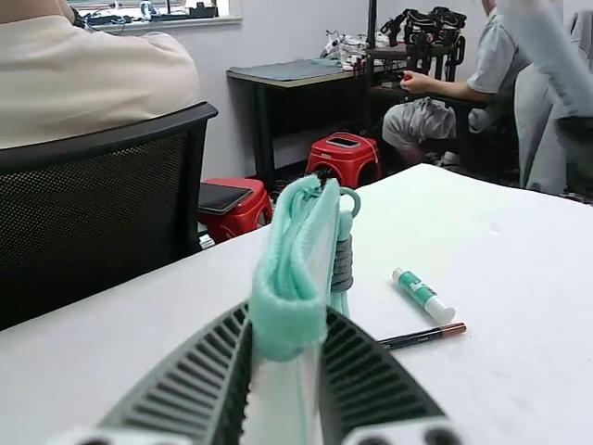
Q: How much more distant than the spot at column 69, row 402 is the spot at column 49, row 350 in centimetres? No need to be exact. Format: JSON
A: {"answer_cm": 6}
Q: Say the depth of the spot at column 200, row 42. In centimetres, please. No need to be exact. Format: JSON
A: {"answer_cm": 220}
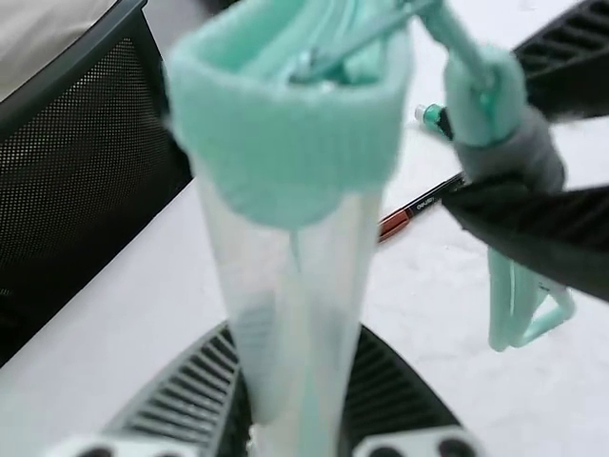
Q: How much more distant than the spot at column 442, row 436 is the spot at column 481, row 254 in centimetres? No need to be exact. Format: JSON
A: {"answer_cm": 21}
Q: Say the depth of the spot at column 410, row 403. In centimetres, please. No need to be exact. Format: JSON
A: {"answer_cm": 9}
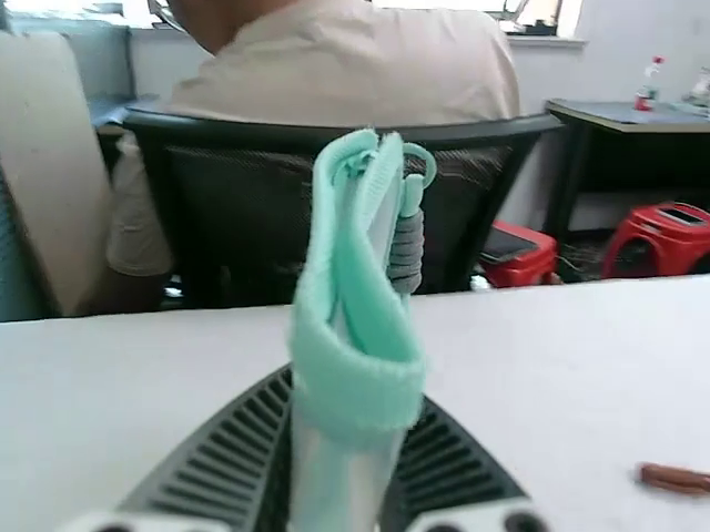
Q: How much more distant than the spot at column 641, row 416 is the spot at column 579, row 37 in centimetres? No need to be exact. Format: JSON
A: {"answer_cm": 173}
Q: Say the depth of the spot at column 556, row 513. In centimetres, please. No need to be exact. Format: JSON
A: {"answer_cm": 27}
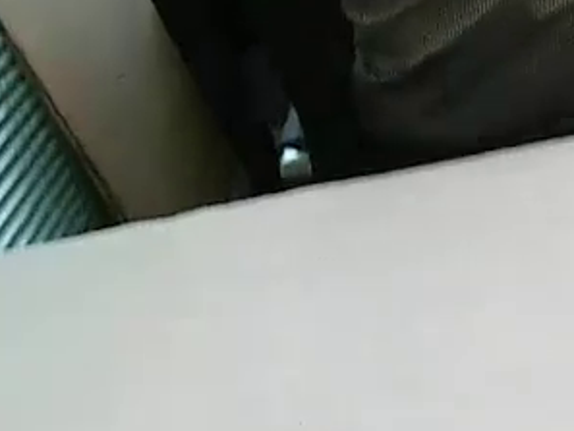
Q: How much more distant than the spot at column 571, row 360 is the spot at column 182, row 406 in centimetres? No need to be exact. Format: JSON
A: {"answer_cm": 6}
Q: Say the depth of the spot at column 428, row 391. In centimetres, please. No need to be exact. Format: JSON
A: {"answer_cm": 31}
